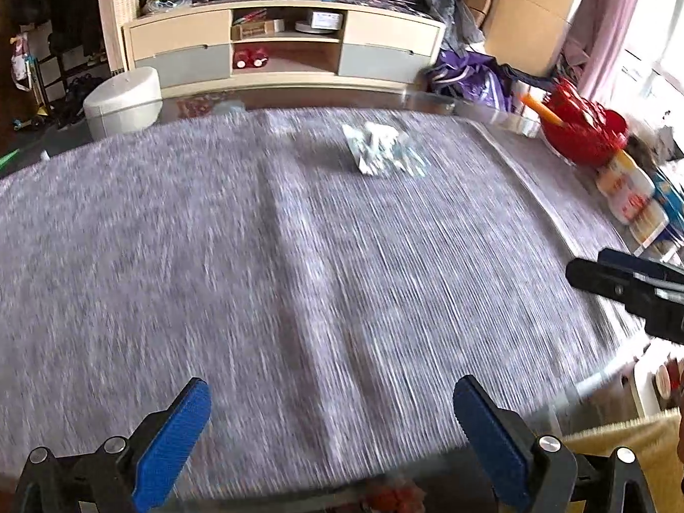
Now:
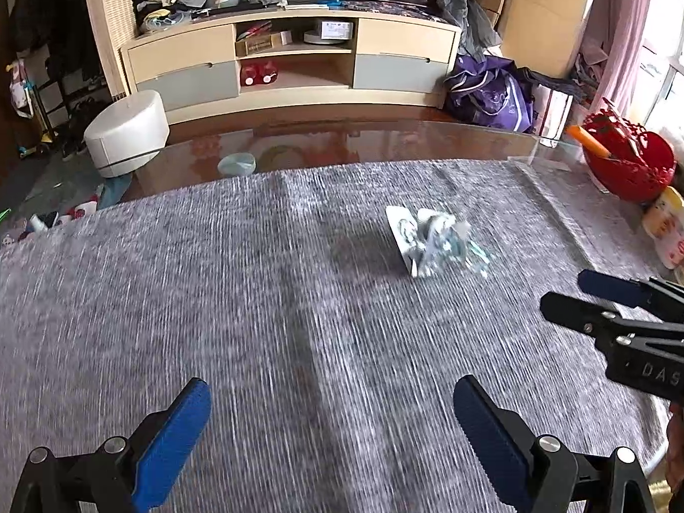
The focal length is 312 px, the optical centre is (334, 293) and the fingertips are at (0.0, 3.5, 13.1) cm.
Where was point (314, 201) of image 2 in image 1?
[289, 128]
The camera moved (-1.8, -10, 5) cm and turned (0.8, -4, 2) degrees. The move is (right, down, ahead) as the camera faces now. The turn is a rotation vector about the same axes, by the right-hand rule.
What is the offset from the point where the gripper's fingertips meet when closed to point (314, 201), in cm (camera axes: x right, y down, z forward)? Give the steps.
In image 1: (289, 128)
Lens distortion: too large to triangulate
Estimated depth ~ 27.9 cm
Right of the camera ~ -1.9 cm
Down from the camera ~ -8.5 cm
Offset = (right, down, depth) - fingertips = (-1.9, -8.5, 27.9) - (0.0, 3.5, 13.1) = (-1.9, -12.0, 14.8) cm
Would closing now pinch that exact spot? no
